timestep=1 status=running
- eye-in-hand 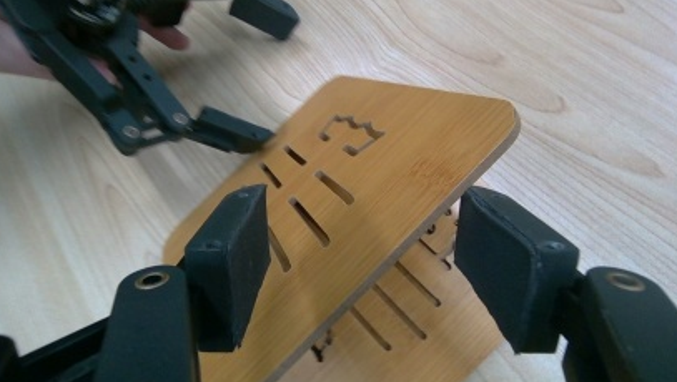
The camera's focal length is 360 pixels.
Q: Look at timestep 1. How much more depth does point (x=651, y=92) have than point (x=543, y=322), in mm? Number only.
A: 107
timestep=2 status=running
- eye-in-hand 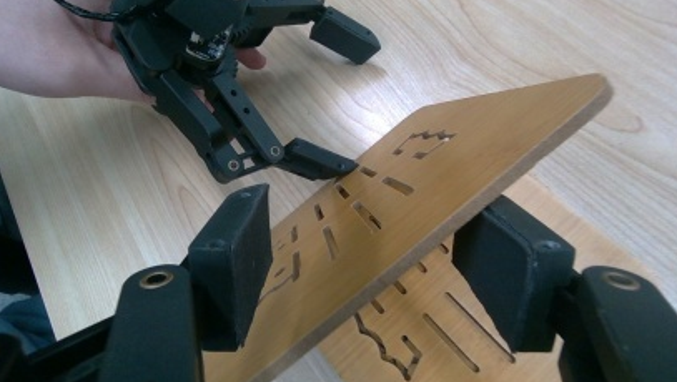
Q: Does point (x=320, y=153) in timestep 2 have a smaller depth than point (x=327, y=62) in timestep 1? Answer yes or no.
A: Yes
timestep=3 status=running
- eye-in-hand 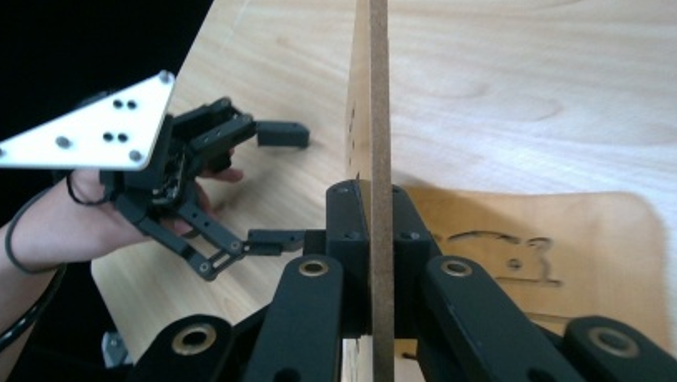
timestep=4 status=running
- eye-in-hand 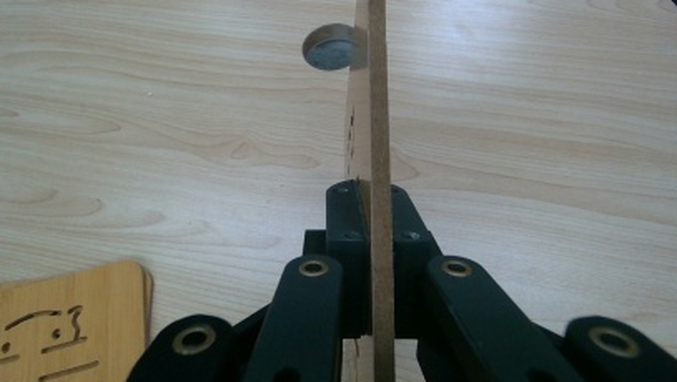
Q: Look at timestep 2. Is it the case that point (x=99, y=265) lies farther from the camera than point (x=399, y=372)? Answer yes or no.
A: Yes
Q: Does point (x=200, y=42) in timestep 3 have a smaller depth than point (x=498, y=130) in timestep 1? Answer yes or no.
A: No
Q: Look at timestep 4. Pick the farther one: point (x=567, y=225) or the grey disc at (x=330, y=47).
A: grey disc at (x=330, y=47)
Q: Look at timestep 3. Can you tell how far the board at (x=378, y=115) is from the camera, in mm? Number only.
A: 81
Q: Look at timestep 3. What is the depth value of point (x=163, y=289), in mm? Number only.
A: 359
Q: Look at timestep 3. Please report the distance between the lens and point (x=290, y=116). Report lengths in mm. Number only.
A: 311
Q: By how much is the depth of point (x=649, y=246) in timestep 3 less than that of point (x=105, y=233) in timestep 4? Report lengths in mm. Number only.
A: 90
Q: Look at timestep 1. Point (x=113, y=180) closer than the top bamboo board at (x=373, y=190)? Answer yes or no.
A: No
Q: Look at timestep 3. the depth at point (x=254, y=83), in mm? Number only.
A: 356
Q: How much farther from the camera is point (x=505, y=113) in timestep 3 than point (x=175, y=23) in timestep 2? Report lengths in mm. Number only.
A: 53
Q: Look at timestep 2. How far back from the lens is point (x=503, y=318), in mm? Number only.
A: 76
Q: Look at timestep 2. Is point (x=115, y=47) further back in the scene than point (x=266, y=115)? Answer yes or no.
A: No
